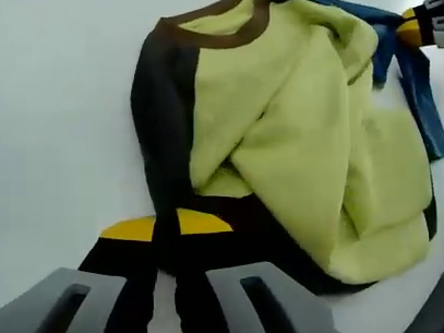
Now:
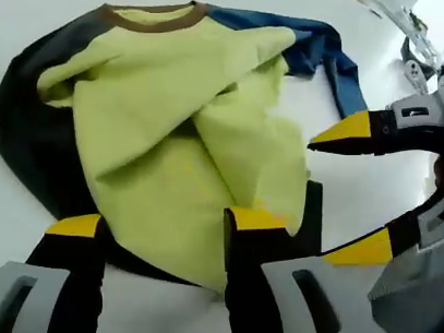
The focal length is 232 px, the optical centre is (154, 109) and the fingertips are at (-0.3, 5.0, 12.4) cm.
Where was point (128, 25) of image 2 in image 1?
[210, 42]
